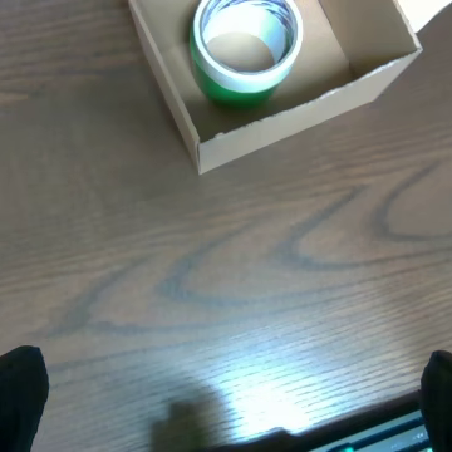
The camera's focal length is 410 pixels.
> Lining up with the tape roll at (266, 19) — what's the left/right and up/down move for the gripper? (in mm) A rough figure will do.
32 mm right and 79 mm up
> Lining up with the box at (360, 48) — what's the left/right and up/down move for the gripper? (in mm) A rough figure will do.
123 mm right and 55 mm up
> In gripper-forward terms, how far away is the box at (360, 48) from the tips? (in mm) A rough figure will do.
350 mm
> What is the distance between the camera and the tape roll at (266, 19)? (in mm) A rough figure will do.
365 mm
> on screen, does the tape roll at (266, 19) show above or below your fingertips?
above
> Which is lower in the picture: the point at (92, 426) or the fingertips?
the point at (92, 426)
